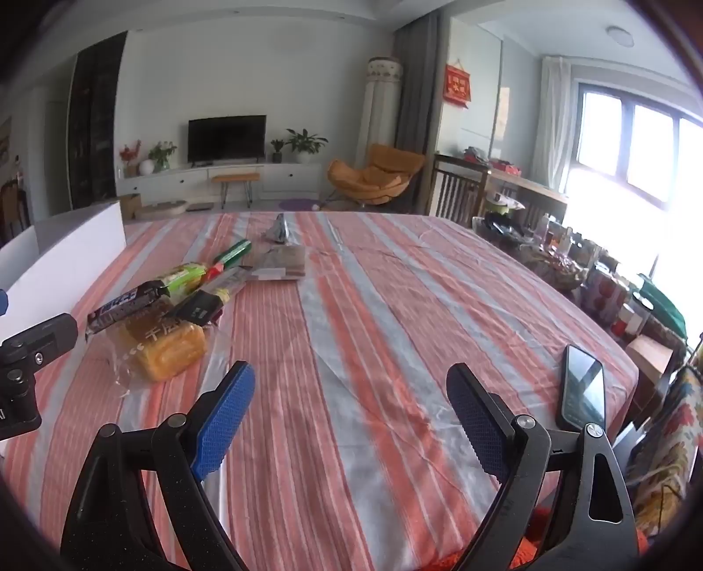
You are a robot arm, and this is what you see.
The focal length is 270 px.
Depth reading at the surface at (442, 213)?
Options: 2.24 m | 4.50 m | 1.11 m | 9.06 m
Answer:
2.24 m
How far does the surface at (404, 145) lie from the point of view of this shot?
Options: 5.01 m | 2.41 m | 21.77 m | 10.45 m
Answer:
2.41 m
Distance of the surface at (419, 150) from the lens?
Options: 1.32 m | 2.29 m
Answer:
2.29 m
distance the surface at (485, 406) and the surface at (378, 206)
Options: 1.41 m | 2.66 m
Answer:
2.66 m
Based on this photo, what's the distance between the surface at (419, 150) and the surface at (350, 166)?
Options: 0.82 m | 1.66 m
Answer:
0.82 m
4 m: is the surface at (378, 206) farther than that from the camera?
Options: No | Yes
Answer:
No
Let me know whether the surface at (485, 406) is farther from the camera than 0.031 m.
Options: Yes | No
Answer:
Yes
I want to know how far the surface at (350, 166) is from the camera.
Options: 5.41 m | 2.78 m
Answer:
2.78 m
